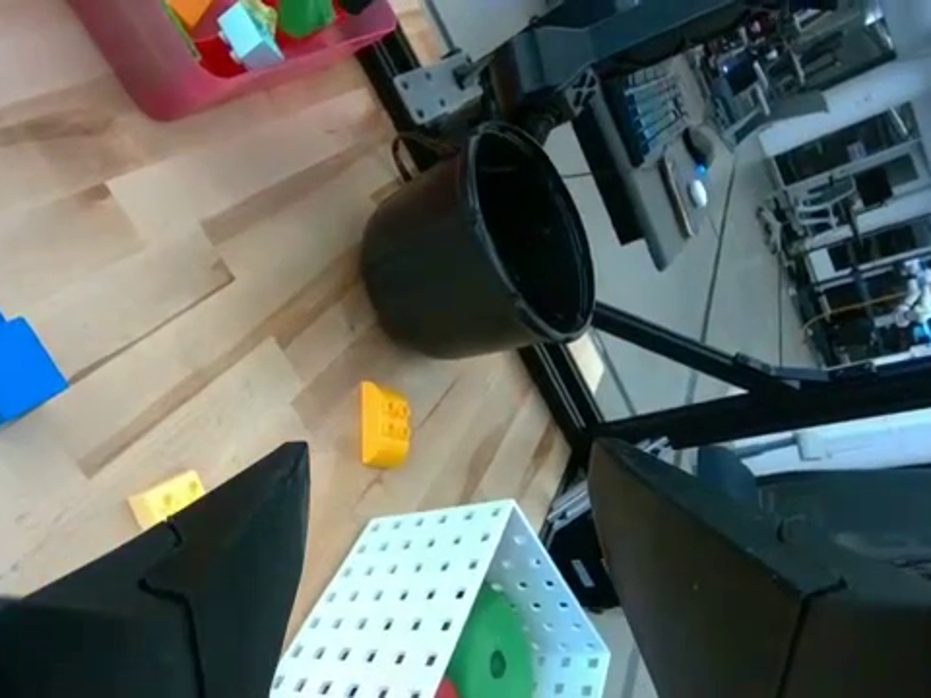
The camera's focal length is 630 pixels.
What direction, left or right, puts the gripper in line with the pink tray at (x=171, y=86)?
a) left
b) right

a

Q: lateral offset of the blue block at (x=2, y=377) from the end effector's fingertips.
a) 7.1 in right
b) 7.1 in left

b

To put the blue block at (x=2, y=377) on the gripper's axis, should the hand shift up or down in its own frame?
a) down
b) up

a

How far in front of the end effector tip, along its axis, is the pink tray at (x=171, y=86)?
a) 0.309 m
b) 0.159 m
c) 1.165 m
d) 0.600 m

a

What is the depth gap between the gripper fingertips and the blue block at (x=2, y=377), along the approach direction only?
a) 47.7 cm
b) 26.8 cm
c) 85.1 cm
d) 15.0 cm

d

